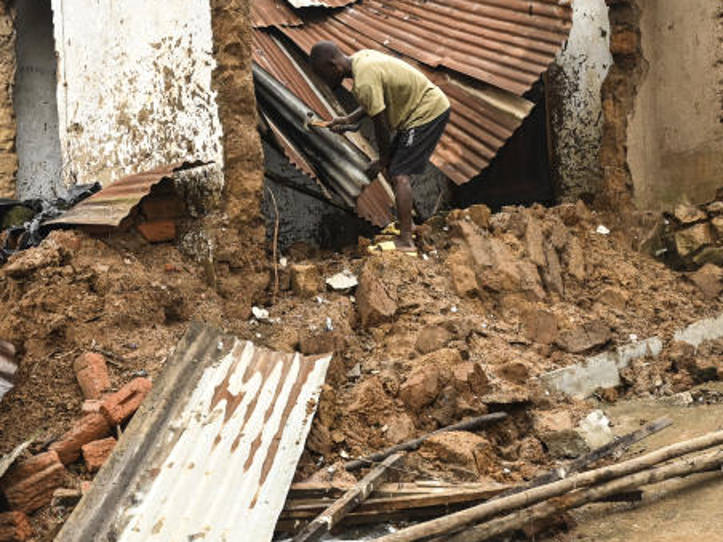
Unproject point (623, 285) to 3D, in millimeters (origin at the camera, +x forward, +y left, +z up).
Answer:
(6345, -1665, -88)

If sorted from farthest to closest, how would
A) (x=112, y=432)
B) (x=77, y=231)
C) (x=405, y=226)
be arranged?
(x=405, y=226) > (x=77, y=231) > (x=112, y=432)

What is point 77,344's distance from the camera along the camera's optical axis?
4582 mm

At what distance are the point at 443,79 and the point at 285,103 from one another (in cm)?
143

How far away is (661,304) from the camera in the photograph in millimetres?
6267

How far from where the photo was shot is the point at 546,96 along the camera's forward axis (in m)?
7.76

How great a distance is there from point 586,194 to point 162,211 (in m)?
3.56

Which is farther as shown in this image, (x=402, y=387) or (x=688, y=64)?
(x=688, y=64)

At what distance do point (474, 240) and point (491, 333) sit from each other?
2.49 feet

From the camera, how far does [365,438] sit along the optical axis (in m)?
4.34

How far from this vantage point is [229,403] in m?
4.04

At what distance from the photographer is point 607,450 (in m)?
4.52

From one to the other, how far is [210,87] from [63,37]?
1605 millimetres

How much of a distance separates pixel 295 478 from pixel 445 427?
2.89ft

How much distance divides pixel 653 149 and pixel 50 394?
4.60 metres

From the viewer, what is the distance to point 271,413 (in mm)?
4050

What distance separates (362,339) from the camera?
504 cm

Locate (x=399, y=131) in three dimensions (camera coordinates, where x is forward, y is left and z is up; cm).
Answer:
(588, -22, 84)

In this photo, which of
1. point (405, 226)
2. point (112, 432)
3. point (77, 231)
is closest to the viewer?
point (112, 432)

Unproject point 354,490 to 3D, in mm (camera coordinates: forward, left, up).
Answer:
(3727, 29, -817)

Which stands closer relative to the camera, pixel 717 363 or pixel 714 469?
pixel 714 469

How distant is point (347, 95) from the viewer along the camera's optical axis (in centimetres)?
642
